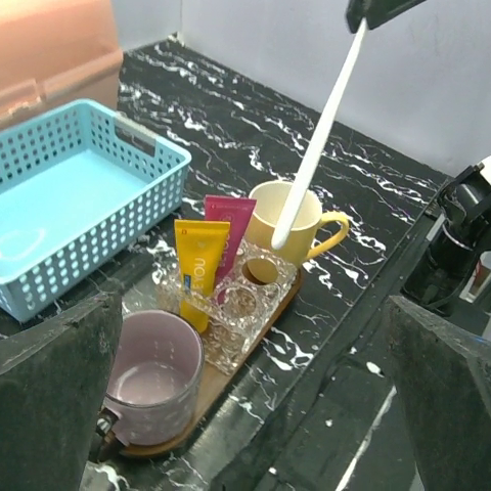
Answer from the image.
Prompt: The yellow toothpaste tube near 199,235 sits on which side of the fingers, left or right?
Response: Left

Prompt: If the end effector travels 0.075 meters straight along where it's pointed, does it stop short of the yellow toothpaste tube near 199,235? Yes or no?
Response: Yes

